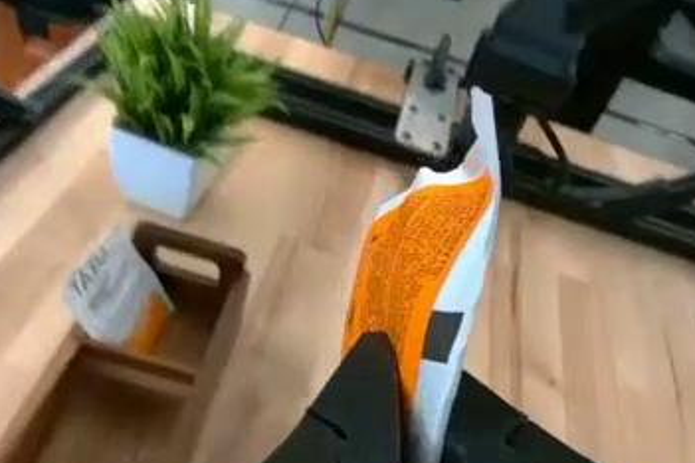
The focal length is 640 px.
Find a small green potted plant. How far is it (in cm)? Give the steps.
Location: (185, 86)
Edge pixels: (101, 38), (234, 144)
Apparent size = √((234 − 101)² + (144 − 38)²) = 170 px
Real size ≈ 11.8 cm
Depth = focal length × real size ÷ apparent size = 640 × 11.8 ÷ 170 = 44.4 cm
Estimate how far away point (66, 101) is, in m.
0.550
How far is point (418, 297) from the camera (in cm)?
9.6
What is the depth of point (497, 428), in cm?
7.3
